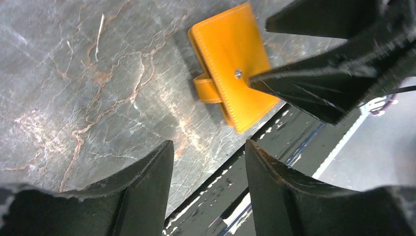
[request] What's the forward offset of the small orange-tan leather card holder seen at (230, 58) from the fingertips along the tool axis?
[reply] 0.08 m
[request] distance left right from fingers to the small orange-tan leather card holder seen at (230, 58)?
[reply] right: 0.02 m
